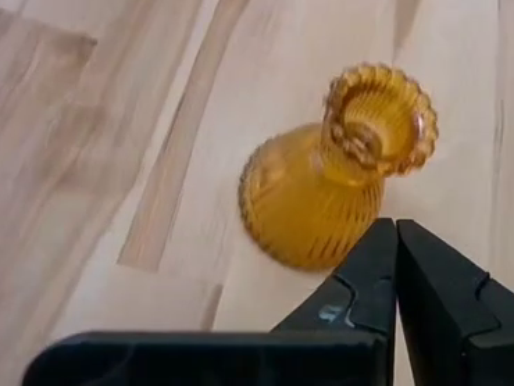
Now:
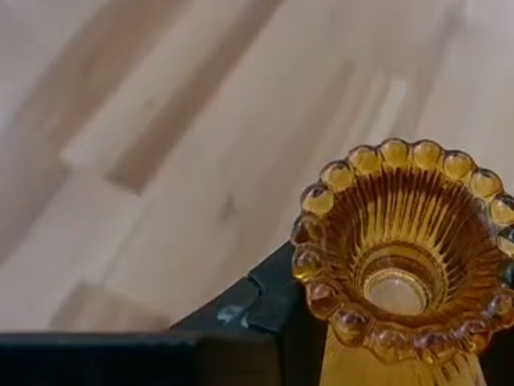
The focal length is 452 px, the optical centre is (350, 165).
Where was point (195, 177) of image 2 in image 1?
out of view
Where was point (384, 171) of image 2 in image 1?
moved
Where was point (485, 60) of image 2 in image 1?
out of view
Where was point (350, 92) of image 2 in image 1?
out of view
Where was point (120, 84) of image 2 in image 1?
out of view
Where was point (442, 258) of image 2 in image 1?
moved
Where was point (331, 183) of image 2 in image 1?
moved
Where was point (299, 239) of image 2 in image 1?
on the gripper
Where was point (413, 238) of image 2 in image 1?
moved
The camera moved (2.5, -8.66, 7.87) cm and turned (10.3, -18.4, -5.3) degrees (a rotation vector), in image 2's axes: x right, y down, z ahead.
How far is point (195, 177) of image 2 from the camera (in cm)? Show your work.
Match in image 1: out of view, so can't triangulate
Estimated depth ≈ 20.4 cm
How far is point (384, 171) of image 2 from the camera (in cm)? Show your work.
Match in image 1: it moved, so can't triangulate
Estimated depth ≈ 8.4 cm
